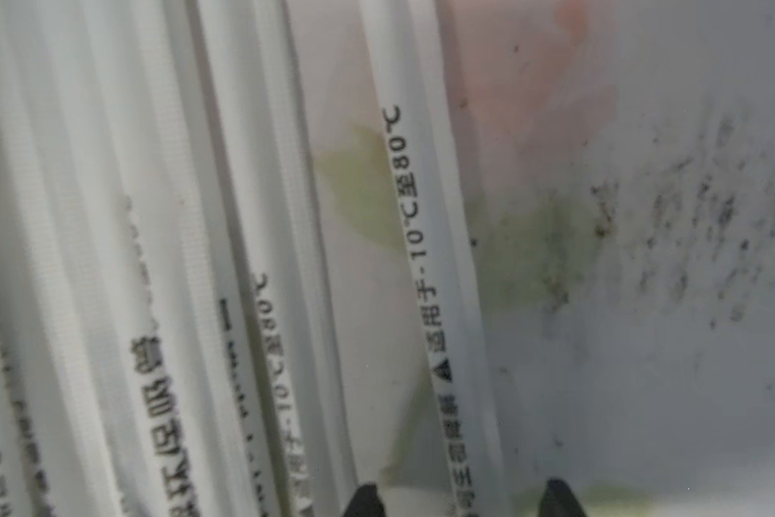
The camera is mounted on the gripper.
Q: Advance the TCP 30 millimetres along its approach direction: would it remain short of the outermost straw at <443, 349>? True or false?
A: False.
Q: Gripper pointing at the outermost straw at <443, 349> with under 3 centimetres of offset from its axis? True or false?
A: True.
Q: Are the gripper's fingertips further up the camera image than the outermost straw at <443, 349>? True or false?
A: False.
